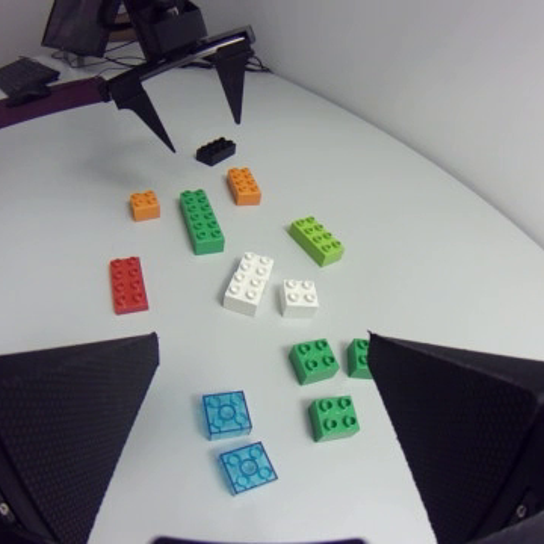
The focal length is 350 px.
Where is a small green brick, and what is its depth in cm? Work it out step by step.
Pixel: (313, 357)
Opposite edges: (305, 342), (321, 380)
Size in pixels = √((321 − 305)² + (380 − 342)²) = 41 px
True size ≈ 3.5 cm
Depth = focal length × true size ÷ size in pixels = 350 × 3.5 ÷ 41 = 29.9 cm
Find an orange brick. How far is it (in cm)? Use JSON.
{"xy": [245, 189], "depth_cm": 43.3}
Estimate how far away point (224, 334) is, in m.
0.30
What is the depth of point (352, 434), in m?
0.24
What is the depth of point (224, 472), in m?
0.21
